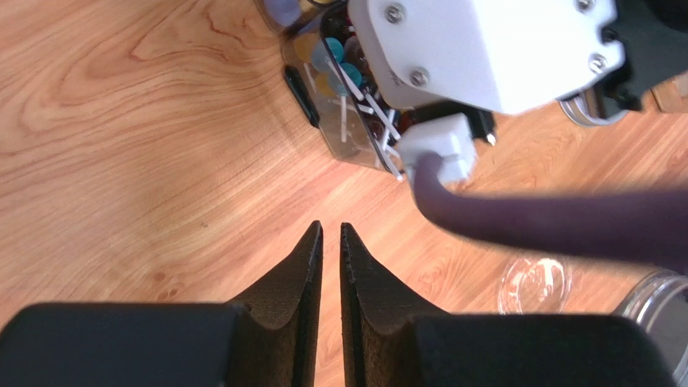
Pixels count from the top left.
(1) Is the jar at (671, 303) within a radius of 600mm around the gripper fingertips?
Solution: yes
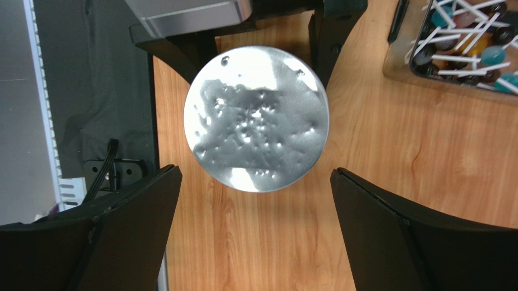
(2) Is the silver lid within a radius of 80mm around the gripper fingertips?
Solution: yes
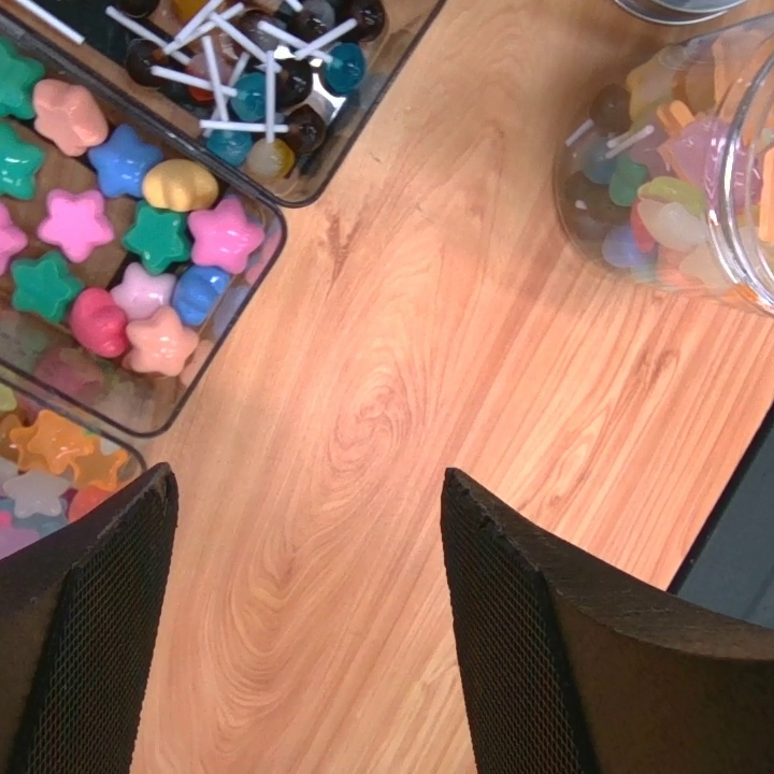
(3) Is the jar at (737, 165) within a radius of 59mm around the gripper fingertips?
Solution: no
